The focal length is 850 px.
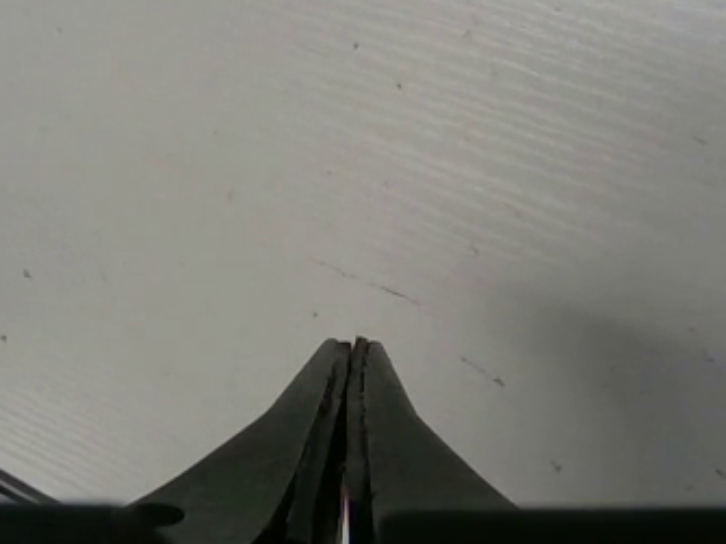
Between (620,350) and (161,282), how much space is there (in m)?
0.157

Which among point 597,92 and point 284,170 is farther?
point 284,170

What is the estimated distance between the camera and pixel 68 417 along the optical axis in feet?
1.128

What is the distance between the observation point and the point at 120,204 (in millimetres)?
296

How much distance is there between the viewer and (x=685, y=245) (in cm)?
22.2

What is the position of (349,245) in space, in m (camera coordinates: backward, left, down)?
(-0.264, 0.004, -0.008)

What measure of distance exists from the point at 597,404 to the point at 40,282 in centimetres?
20.8

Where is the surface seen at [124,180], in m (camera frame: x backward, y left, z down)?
(-0.291, 0.081, -0.031)

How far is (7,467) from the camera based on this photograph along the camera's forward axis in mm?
370

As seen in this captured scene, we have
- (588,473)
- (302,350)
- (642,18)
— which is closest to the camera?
(642,18)

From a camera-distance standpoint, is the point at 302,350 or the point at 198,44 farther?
the point at 302,350

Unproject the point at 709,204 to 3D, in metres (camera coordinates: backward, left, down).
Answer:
(-0.216, -0.090, -0.017)

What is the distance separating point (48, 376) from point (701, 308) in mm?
246

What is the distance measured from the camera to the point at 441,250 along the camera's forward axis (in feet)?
0.826

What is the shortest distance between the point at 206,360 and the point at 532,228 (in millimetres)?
129

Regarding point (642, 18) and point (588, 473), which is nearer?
point (642, 18)

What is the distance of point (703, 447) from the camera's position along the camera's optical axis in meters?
0.239

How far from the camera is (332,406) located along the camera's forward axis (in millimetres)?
111

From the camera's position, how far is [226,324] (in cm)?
29.4

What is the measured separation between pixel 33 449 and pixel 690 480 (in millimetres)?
261

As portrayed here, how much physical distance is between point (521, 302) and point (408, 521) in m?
0.217

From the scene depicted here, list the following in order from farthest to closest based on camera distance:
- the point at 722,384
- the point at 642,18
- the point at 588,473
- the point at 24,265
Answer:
the point at 24,265, the point at 588,473, the point at 722,384, the point at 642,18

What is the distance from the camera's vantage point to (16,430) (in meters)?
0.360
